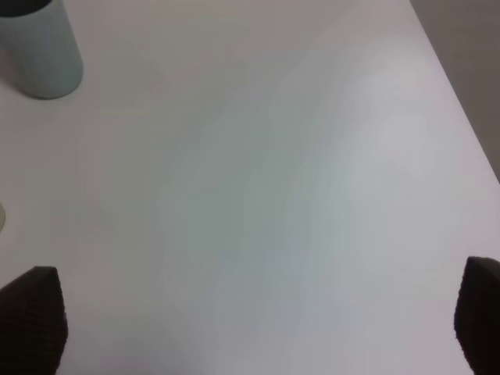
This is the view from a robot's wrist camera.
[request] Up or down in my own frame, to aim at the teal cup seen at (38, 47)? Format: JSON
[reply] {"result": "up"}
[request] I need the approach-axis distance from the fingertips to the teal cup seen at (38, 47). Answer in inches. Format: JSON
[reply] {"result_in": 13.2}
[request] Sideways adjustment for the teal cup seen at (38, 47)? Answer in inches. Format: JSON Positive means right.
[reply] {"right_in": -6.9}
